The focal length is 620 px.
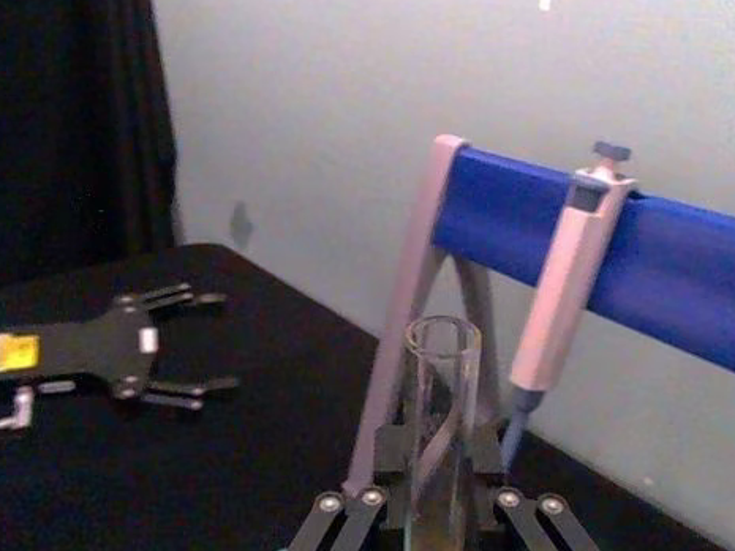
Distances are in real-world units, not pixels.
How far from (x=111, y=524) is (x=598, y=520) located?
35.2 centimetres

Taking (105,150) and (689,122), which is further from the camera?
(105,150)

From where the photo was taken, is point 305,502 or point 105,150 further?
point 105,150

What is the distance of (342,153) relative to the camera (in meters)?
0.673

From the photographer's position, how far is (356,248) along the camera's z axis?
2.298ft

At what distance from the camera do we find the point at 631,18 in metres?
0.393

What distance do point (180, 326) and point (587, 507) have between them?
0.468 metres

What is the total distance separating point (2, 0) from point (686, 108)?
86.5 cm

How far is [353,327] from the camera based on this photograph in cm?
71.8

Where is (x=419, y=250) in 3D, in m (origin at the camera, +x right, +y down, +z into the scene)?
(0.035, -0.017, 0.416)

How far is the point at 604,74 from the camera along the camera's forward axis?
16.45 inches

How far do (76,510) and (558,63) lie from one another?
0.478 meters

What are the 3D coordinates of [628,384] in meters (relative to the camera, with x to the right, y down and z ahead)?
(0.201, 0.084, 0.470)

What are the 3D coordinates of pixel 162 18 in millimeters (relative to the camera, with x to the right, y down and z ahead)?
(-298, -376, 907)

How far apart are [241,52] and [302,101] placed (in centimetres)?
13.5

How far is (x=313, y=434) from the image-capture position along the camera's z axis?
547mm

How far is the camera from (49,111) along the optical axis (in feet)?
2.998

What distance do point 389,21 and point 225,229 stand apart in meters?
0.467

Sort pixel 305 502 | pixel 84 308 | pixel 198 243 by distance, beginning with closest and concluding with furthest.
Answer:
pixel 305 502, pixel 84 308, pixel 198 243

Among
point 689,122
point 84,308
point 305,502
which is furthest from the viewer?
point 84,308

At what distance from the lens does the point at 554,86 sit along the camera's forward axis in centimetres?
45.1

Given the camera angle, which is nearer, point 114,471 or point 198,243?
point 114,471

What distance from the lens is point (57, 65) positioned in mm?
903
